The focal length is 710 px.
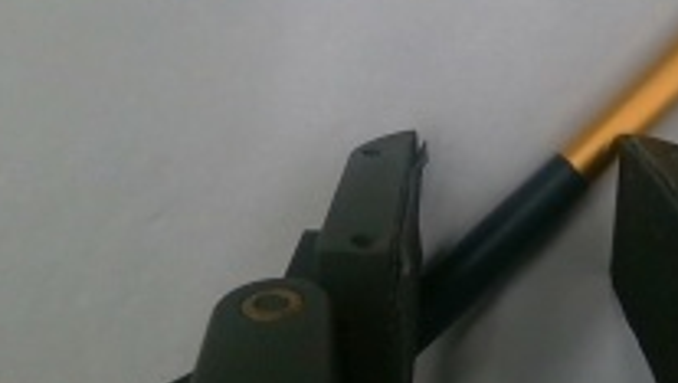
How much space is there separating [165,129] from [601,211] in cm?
7.5

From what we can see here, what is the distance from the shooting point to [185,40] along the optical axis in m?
0.126

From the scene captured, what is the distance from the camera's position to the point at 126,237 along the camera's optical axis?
128 mm

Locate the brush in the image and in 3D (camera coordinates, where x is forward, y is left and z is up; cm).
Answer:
(607, 116), at (11.2, -4.4, 1.2)

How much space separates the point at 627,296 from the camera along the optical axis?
0.298ft

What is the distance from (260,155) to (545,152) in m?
0.048

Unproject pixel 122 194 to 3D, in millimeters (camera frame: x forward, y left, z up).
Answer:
(128, 36, 0)

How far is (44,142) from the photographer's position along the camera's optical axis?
131 millimetres

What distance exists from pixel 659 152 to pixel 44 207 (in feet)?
0.332

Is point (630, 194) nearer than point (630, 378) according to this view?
Yes

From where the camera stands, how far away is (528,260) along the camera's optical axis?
11.8cm

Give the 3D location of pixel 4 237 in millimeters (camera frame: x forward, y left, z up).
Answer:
(132, 56, -8)

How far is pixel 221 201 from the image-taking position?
125 mm

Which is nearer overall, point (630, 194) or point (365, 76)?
point (630, 194)

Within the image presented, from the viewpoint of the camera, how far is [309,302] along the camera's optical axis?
0.074 metres

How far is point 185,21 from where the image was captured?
126 millimetres
